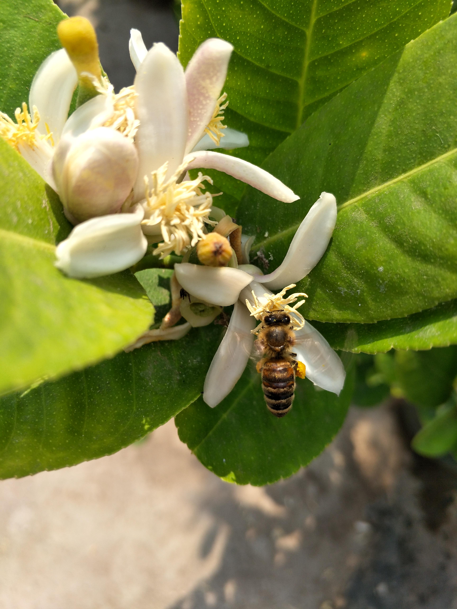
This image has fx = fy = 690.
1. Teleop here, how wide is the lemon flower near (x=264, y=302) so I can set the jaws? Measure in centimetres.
3 cm
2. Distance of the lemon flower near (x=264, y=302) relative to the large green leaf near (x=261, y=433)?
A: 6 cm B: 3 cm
B
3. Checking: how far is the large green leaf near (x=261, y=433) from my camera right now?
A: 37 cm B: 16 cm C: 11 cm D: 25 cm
C
